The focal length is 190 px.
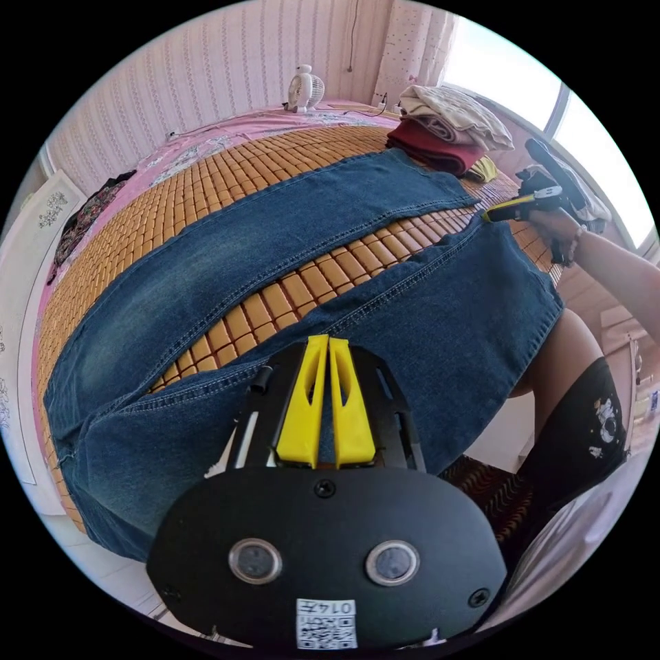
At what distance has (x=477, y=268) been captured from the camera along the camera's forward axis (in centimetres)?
25.7

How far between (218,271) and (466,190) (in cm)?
65.2

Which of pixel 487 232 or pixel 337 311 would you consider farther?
pixel 487 232

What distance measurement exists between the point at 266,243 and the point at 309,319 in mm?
150

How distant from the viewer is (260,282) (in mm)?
234

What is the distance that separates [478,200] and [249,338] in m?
0.634

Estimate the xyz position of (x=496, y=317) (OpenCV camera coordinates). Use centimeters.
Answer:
(24.9, -2.7, 22.8)

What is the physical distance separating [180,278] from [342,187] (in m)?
0.338

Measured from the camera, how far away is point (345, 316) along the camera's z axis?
0.212 m

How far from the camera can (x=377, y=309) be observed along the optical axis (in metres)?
0.218

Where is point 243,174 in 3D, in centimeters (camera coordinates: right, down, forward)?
(-22.3, -40.4, 35.2)

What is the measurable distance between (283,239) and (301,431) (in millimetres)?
273

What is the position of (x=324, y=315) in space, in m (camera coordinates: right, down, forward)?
(-0.009, -0.022, 0.211)

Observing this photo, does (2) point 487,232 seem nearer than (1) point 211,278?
No

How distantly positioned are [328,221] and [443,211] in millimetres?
255

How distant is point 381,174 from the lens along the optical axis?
348 mm

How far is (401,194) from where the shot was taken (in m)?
0.317

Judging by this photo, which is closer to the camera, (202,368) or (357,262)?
(202,368)

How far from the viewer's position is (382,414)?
74 millimetres

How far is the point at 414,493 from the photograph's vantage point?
43 mm

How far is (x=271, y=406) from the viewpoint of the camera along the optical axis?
0.247 ft
